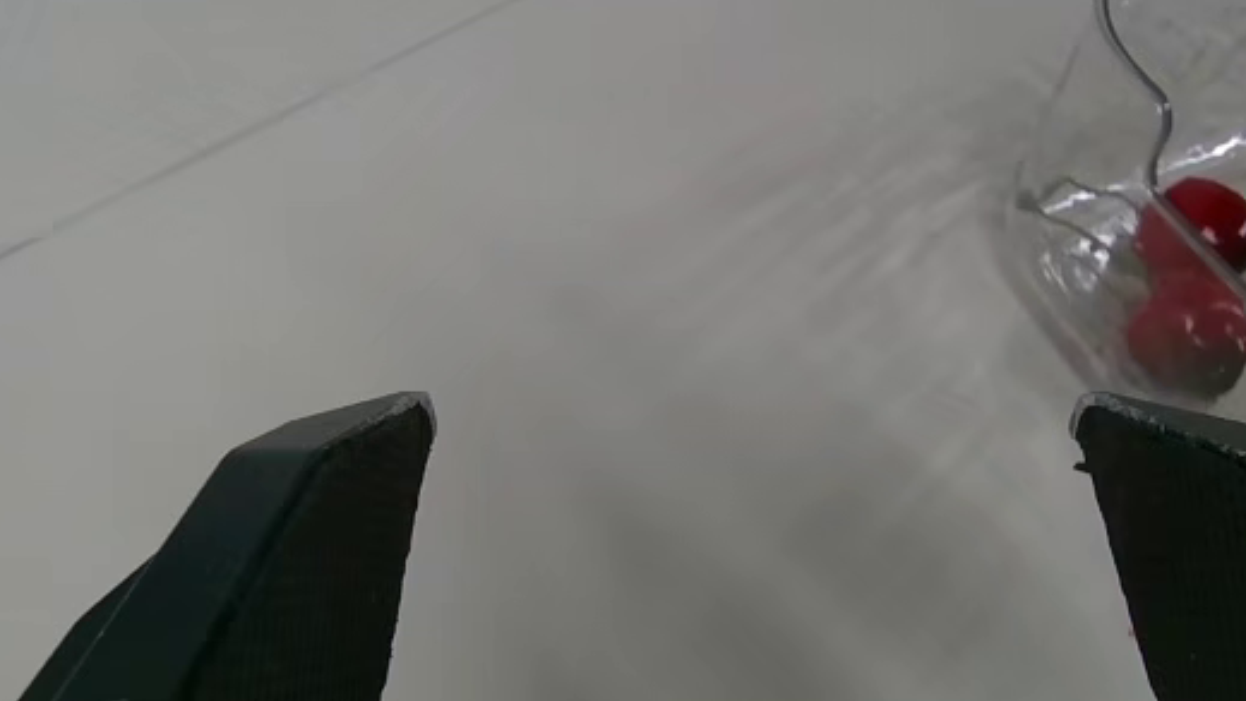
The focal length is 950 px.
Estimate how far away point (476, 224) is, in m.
0.251
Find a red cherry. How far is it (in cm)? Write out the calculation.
Pixel: (1191, 334)
Opposite edges: (1152, 296), (1235, 380)
Span in pixels = √((1235 − 1152)² + (380 − 296)²) = 118 px
Real span ≈ 2.8 cm
Depth = focal length × real span ÷ span in pixels = 950 × 2.8 ÷ 118 = 22.5 cm
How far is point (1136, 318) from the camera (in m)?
0.244
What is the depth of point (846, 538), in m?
0.210
